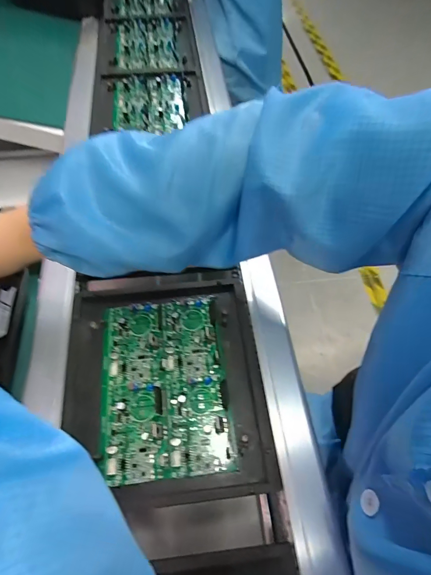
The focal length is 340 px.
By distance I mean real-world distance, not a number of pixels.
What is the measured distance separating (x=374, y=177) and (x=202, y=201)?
13.7 centimetres

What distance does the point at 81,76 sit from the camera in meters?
0.779

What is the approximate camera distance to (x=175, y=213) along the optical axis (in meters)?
0.310

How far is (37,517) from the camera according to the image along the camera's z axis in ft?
0.487

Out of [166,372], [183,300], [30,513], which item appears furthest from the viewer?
[183,300]

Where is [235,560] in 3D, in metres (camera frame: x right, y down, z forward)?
(0.019, 0.261, 0.303)

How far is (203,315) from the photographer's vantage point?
0.452 m

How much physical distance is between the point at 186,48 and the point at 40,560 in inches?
37.80

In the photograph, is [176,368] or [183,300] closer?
[176,368]

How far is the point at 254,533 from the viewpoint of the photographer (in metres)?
0.391

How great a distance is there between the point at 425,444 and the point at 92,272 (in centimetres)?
31.9

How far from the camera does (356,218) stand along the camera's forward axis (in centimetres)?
27.1

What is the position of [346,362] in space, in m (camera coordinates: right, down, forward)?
(0.490, 0.287, 1.254)

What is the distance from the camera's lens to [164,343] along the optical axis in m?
0.428

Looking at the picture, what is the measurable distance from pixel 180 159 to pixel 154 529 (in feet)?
1.402

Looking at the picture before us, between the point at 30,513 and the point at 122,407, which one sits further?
the point at 122,407

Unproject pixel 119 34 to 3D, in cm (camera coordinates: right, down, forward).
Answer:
(-23.7, -61.5, 85.8)

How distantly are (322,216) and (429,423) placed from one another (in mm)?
169

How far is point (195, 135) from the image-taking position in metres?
0.299

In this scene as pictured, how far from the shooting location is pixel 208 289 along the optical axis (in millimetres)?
470

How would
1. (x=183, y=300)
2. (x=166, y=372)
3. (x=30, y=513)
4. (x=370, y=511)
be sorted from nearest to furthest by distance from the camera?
(x=30, y=513), (x=370, y=511), (x=166, y=372), (x=183, y=300)

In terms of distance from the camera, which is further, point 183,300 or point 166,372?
point 183,300

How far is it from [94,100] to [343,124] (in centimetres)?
65.1
